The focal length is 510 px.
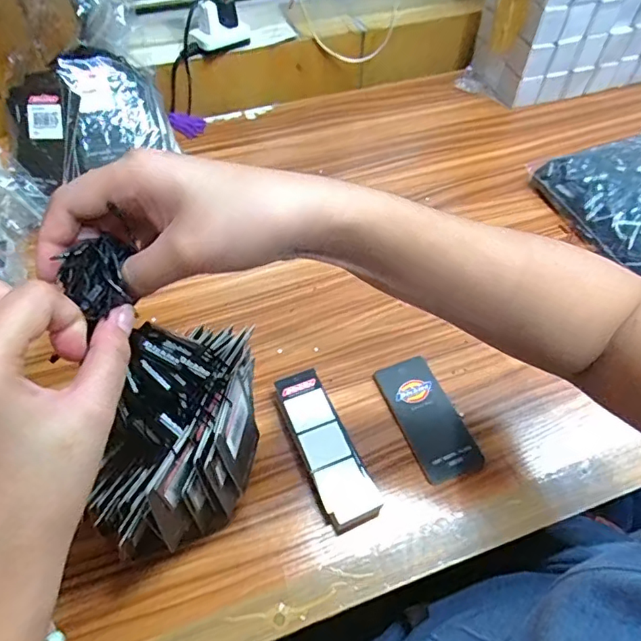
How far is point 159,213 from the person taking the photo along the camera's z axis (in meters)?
0.230

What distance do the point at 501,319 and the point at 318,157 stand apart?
1.441 ft

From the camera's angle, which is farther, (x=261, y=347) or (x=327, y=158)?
(x=327, y=158)

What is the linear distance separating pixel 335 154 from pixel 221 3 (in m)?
0.233

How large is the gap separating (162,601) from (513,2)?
0.771 m

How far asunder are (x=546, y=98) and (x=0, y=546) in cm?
81.0

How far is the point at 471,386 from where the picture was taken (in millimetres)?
465

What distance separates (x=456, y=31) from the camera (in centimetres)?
76.8

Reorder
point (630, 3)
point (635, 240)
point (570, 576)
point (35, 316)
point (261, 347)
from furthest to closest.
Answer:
point (630, 3) → point (635, 240) → point (261, 347) → point (570, 576) → point (35, 316)

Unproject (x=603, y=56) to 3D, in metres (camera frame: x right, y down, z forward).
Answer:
(0.391, -0.365, 0.708)

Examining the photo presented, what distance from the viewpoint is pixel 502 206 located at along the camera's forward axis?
61.9 cm

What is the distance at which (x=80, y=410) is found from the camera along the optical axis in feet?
0.667

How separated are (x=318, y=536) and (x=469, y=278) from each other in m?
0.231

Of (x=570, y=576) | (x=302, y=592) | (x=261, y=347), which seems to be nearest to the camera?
(x=570, y=576)

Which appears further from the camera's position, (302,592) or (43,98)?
(43,98)

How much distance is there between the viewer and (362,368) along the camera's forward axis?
47.7 cm

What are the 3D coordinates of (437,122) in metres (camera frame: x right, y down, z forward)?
(0.162, -0.274, 0.709)

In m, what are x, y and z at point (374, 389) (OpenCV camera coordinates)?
(0.048, 0.062, 0.462)

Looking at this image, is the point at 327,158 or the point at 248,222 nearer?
the point at 248,222

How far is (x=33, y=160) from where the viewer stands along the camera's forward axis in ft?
1.736

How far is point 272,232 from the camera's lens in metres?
0.231

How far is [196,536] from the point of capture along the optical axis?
1.257 ft

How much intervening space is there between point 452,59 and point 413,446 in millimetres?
654
